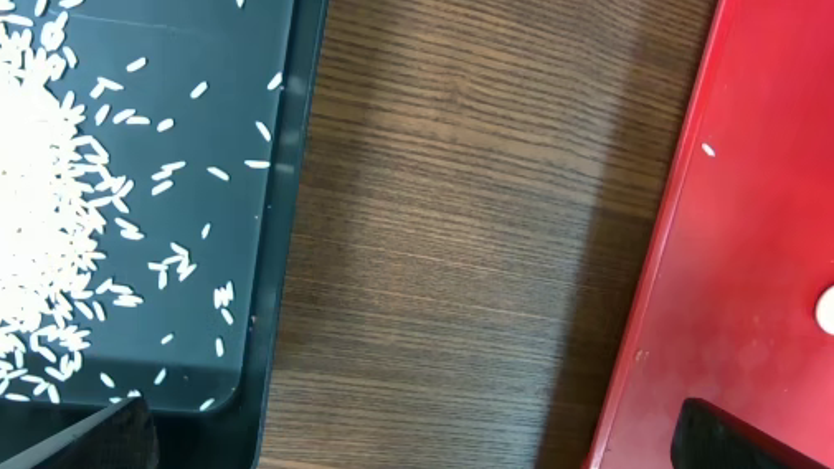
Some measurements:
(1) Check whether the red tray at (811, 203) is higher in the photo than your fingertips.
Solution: Yes.
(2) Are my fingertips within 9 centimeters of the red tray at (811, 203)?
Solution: No.
